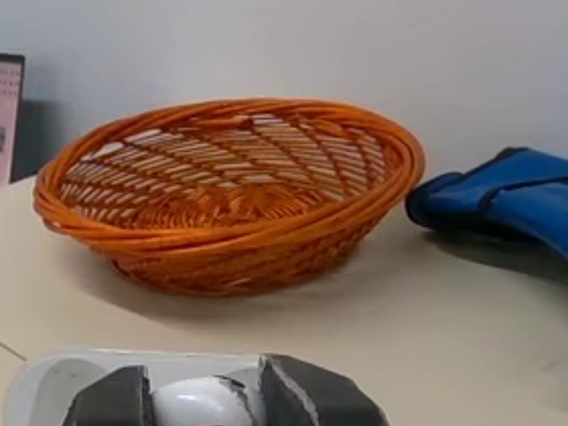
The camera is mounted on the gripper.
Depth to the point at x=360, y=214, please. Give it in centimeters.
Maybe 55.2 centimeters.
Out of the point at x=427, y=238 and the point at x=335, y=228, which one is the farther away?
The point at x=427, y=238 is deeper.
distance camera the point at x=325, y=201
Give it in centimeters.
Around 69.2 centimeters.
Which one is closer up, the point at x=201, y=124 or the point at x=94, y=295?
The nearer one is the point at x=94, y=295.
